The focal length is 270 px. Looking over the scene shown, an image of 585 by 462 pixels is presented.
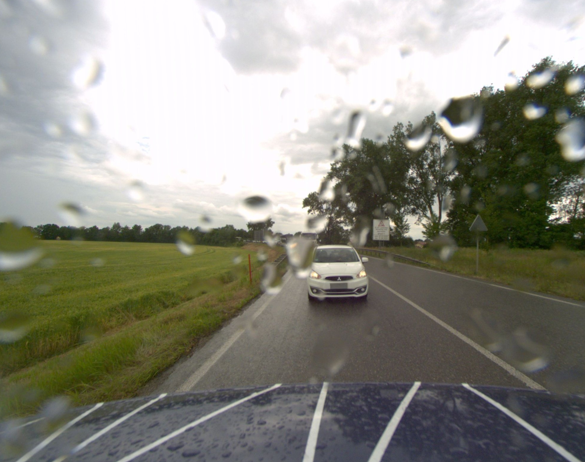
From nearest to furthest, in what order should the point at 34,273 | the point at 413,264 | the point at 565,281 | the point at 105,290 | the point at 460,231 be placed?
the point at 565,281, the point at 105,290, the point at 413,264, the point at 34,273, the point at 460,231

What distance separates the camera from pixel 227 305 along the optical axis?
293 inches

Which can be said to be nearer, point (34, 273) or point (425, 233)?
point (34, 273)

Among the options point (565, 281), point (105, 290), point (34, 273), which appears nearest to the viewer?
point (565, 281)

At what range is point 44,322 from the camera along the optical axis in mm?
8005

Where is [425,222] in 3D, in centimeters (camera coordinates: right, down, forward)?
(1754, -108, 3331)

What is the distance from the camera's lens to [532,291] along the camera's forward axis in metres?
7.44

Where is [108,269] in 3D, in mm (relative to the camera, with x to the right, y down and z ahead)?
(-15225, 3297, 24972)

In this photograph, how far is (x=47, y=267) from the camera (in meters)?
26.0

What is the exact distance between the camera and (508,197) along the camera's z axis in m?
37.3

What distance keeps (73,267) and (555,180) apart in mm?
62804

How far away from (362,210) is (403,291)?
209ft

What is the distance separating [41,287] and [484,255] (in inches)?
1228

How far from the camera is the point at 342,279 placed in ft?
23.2

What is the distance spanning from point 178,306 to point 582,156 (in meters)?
48.3

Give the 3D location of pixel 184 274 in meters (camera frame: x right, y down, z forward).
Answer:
(-7.96, 3.33, 21.65)

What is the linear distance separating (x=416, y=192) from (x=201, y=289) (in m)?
56.9

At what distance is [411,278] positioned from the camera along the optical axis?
1116 cm

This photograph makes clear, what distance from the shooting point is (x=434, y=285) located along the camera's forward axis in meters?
9.38

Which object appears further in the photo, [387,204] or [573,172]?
[387,204]

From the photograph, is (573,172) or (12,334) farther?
(573,172)

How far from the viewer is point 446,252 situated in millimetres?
28025

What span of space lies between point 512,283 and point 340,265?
7.59 metres
